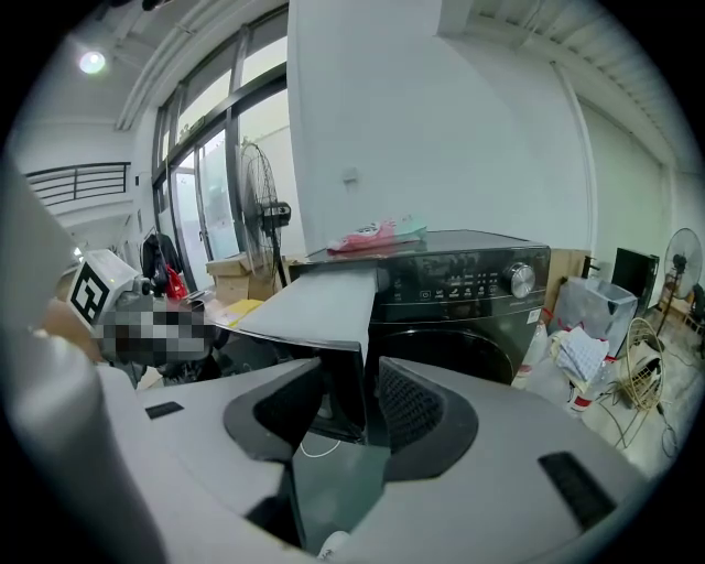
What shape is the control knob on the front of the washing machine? The knob is round.
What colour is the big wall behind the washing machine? White
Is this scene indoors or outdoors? Indoors, in a white-walled room
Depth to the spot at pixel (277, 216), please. 35.2 inches
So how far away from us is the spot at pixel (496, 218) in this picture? 32.4 inches
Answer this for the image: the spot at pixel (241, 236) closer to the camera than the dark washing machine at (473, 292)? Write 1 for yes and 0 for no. 0
